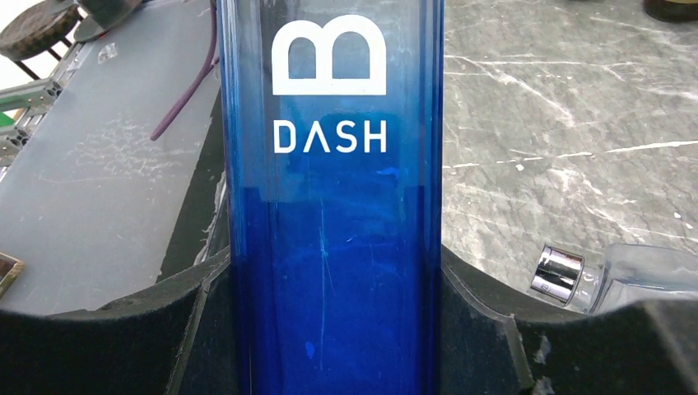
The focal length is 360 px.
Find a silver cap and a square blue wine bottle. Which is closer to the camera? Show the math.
Silver cap: at (558, 269), depth: about 20.5 cm
Square blue wine bottle: at (332, 63), depth: about 9.1 cm
Comparison: 9.1 < 20.5
Answer: square blue wine bottle
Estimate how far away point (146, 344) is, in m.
0.06
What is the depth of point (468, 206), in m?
0.33
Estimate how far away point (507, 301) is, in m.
0.08
